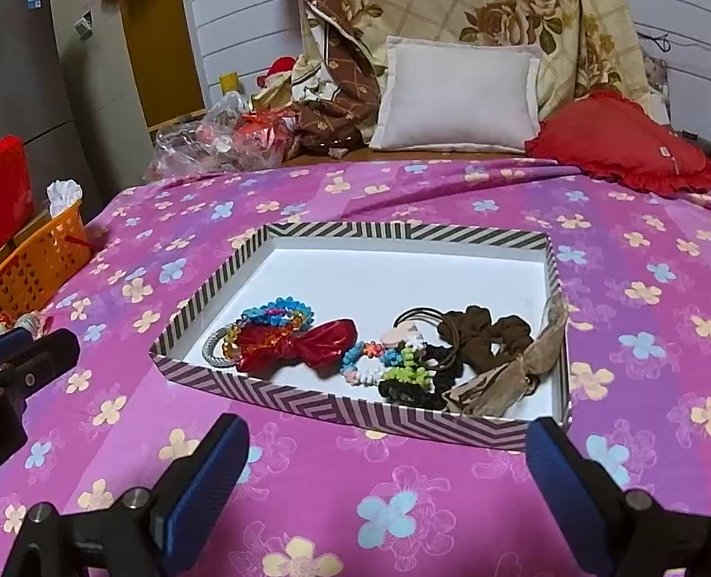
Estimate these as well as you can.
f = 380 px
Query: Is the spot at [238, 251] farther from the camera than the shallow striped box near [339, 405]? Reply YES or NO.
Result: YES
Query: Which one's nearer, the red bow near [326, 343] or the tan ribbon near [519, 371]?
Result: The tan ribbon
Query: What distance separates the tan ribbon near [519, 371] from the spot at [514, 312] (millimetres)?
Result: 105 mm
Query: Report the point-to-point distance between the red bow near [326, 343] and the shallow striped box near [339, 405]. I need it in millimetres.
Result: 76 mm
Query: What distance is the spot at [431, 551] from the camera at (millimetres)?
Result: 171 mm
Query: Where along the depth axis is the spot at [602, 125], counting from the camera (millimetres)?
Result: 583 mm
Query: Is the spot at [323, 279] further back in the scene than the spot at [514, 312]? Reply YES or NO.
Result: YES
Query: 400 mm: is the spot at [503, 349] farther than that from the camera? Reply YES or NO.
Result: NO
